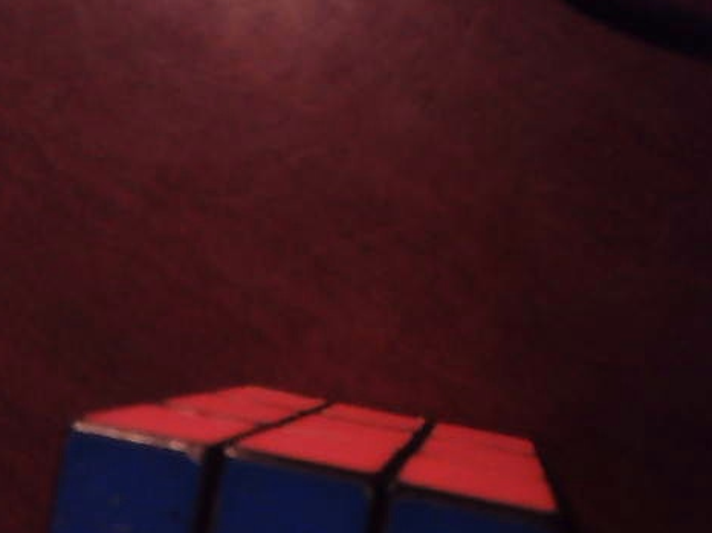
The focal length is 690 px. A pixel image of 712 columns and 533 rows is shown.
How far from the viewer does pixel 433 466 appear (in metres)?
0.085

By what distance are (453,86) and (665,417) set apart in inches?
2.85

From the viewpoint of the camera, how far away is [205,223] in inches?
5.58

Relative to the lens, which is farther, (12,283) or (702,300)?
(12,283)

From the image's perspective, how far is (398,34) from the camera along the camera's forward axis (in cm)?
13.8

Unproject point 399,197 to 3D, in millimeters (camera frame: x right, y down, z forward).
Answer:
(8, -13, 135)

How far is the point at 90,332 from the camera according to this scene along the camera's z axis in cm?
14.4

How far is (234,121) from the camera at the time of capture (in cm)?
14.3

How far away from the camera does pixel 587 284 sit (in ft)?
0.417

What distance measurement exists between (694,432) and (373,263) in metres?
0.065

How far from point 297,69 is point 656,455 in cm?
10.0

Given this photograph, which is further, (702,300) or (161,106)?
(161,106)

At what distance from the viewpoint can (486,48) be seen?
0.442 feet

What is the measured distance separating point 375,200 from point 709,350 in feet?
0.218

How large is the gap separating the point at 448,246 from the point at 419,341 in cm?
1.9

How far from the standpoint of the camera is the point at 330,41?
0.461ft

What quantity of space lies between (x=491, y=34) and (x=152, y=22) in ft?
0.229

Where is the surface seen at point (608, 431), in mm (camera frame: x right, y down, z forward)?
(46, 30, 124)

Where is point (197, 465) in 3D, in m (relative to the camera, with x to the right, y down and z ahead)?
(-0.017, 0.022, 0.076)

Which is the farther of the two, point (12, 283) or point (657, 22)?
point (12, 283)

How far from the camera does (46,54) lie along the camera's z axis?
152 mm
